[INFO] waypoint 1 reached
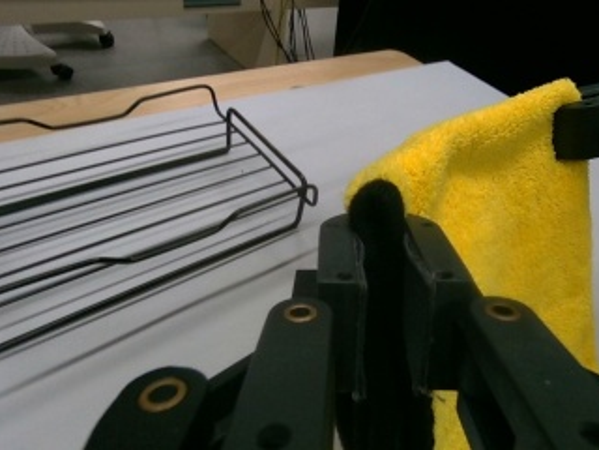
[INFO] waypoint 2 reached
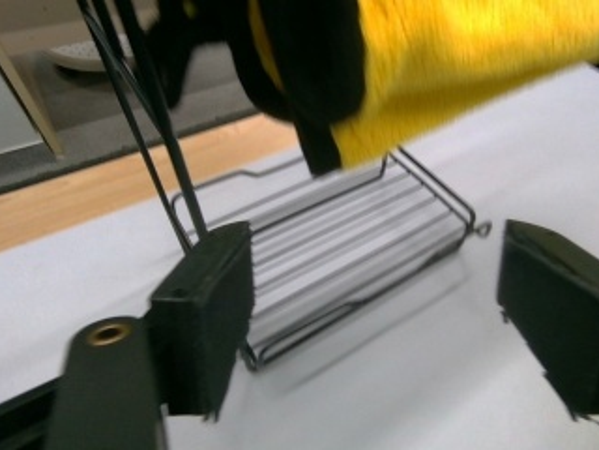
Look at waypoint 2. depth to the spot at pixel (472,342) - 0.282 m
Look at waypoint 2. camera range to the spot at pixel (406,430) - 0.246 m
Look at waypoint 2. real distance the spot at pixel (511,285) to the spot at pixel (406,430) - 0.194 m
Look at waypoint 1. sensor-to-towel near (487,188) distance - 0.157 m
